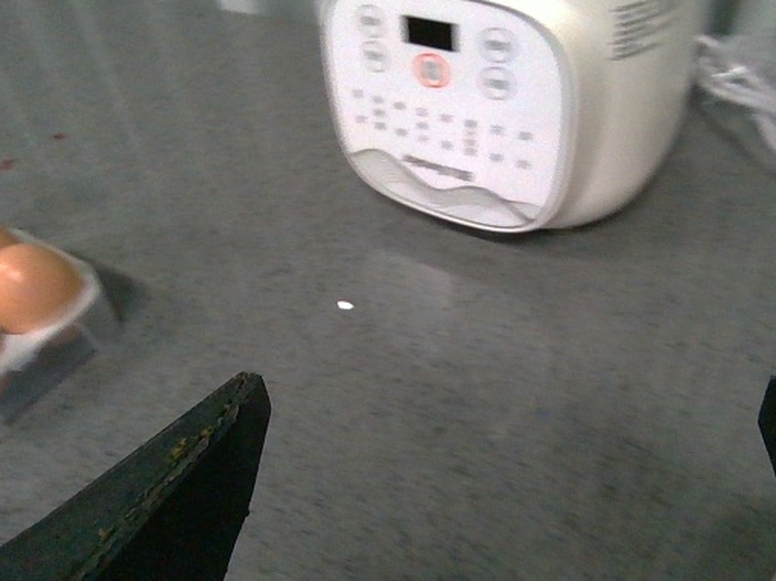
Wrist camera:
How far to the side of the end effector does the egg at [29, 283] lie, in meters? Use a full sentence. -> The off-center distance of the egg at [29, 283] from the gripper centerline is 0.216 m to the left.
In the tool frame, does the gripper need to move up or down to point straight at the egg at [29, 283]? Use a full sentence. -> For pointing at the egg at [29, 283], the required vertical shift in the gripper's frame is down.
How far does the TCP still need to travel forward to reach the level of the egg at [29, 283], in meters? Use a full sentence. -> The along-axis distance from the fingertips to the egg at [29, 283] works out to 0.170 m.
